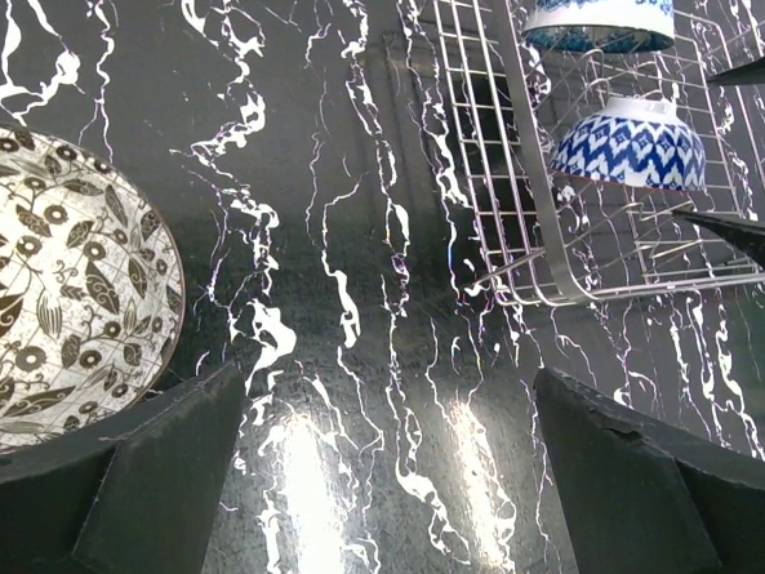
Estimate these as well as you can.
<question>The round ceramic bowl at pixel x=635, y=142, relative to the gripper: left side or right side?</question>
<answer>right</answer>
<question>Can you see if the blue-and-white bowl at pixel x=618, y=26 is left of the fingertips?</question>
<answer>nope</answer>
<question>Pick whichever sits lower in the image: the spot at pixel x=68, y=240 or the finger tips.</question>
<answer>the finger tips</answer>
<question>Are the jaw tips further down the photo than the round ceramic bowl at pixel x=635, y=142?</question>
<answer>yep</answer>
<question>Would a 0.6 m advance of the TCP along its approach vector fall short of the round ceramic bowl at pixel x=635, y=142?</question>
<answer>nope</answer>
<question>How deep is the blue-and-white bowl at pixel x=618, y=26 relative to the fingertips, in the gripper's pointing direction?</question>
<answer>302 mm</answer>
